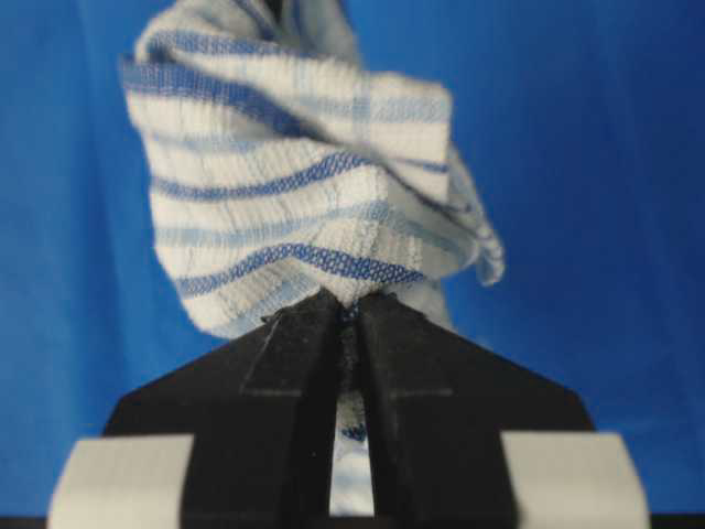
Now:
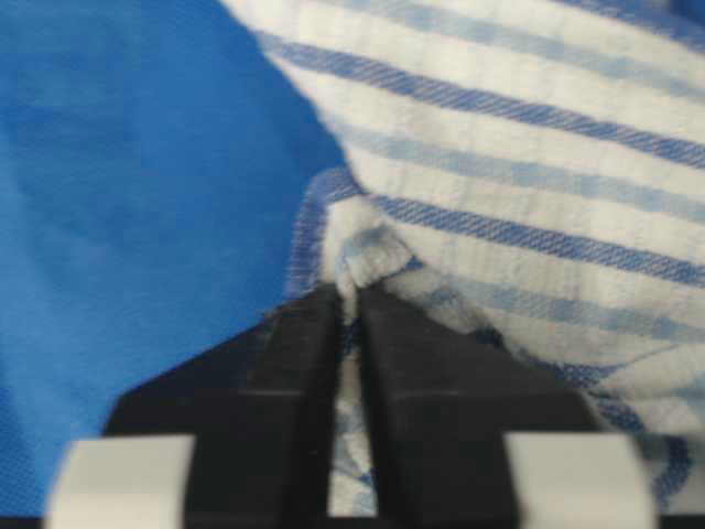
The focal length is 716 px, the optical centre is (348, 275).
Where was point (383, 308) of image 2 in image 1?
moved
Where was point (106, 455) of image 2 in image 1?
on the gripper
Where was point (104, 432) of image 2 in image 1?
on the gripper
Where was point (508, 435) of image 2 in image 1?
on the gripper
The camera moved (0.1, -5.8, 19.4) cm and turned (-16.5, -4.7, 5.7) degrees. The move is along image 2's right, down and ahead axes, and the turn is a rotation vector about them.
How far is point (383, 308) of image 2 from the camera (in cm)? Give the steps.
Match in image 1: it moved, so can't triangulate
Estimated depth ≈ 12.3 cm
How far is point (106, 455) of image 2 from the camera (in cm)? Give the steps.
Match in image 1: it moves with the camera, so can't triangulate
Estimated depth ≈ 7.9 cm
